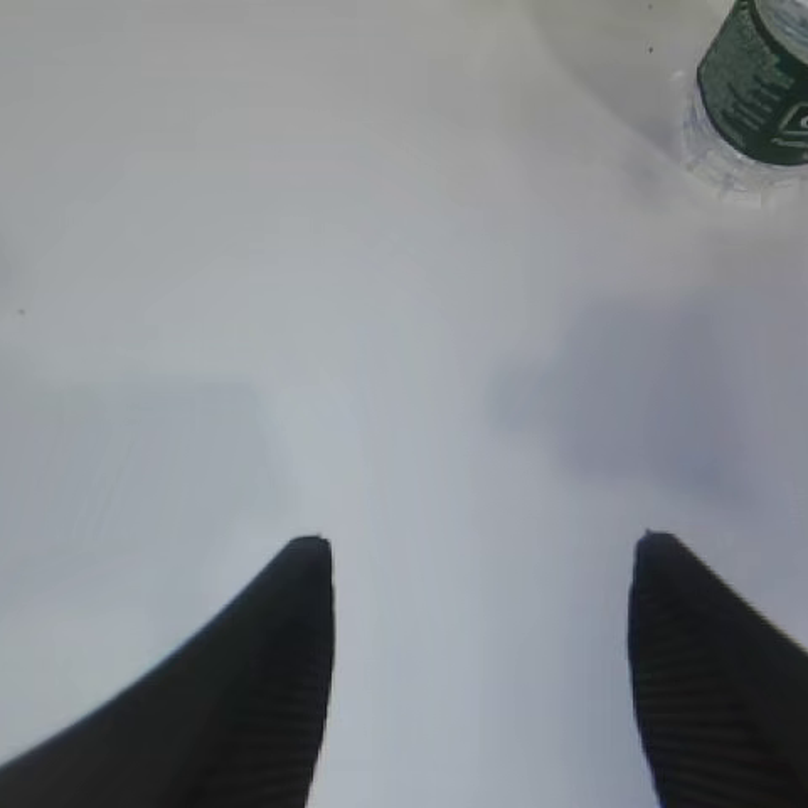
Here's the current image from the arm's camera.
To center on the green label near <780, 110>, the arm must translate right.
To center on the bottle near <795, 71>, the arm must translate right.
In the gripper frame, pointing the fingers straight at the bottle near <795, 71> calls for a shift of 0.096 m right and 0.069 m up.
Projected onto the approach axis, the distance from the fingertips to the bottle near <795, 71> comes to 0.169 m.
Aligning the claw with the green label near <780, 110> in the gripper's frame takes 0.098 m right and 0.057 m up.
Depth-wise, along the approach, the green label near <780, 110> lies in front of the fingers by 0.182 m.
